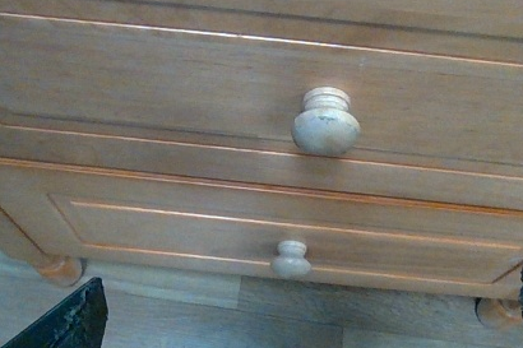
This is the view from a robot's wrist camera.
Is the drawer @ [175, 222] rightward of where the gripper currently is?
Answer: no
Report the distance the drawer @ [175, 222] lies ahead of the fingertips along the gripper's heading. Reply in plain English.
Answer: It's 18.3 cm.
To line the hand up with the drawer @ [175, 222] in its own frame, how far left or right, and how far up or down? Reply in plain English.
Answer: You'd move 6.4 cm left and 11.1 cm down.
